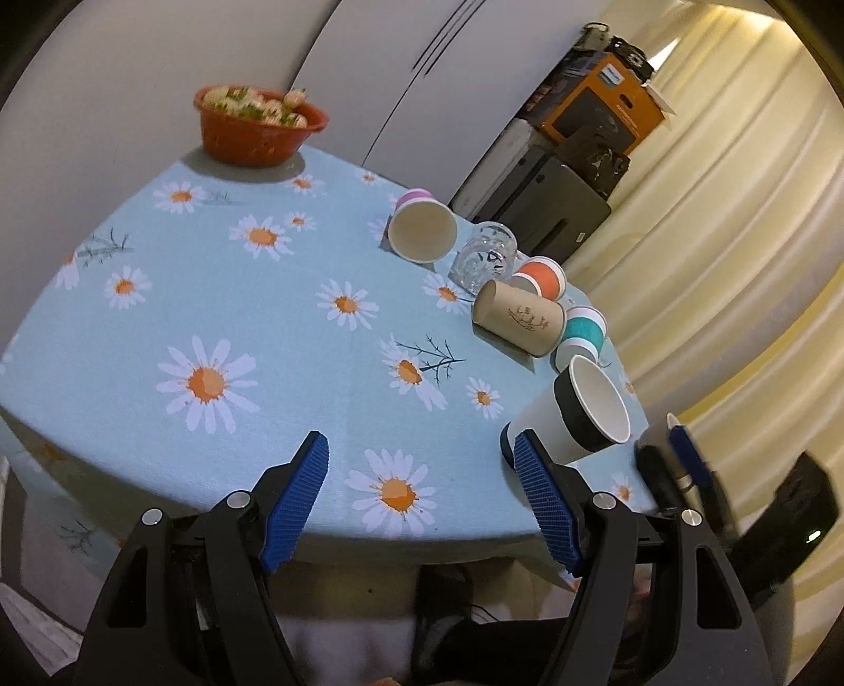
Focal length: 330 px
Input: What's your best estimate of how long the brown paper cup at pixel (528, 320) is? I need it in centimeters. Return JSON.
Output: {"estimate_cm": 10}
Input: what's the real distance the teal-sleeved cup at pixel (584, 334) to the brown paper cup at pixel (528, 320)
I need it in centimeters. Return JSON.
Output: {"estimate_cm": 11}
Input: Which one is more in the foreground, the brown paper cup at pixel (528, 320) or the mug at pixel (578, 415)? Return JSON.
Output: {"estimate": "mug"}
